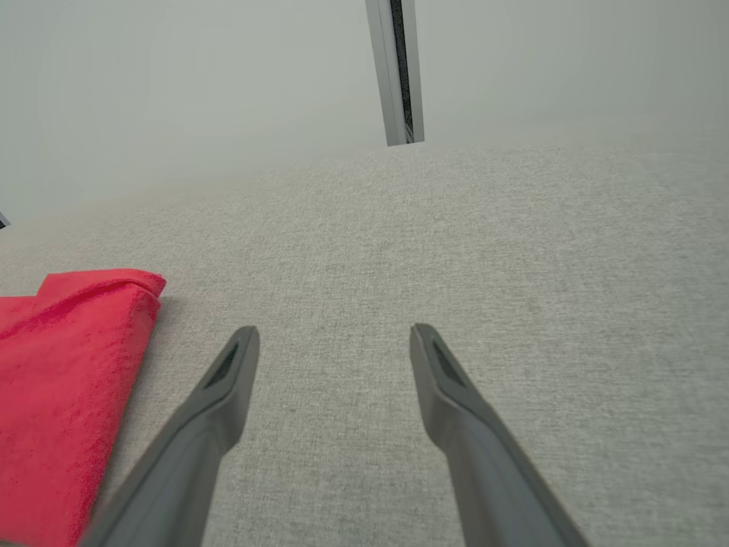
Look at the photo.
[request] Checking: how far is the spot at pixel (563, 156) from my camera right now in m?
[reply] The estimated depth of the spot at pixel (563, 156) from the camera is 0.30 meters.
[request] am i right that the spot at pixel (29, 181) is further from camera than the spot at pixel (413, 212)
(yes/no)
[reply] Yes.
[request] Let me know the depth of the spot at pixel (604, 475). (Unit: m)
[reply] The distance between the lens and the spot at pixel (604, 475) is 0.12 meters.
[request] Compared with the spot at pixel (398, 67), is the spot at pixel (534, 184) farther from the camera? (yes/no)
[reply] No.
[request] Work out how far the spot at pixel (276, 83) is from the camera's viewpoint. (Unit: m)
[reply] The scene depth at the spot at pixel (276, 83) is 0.65 meters.
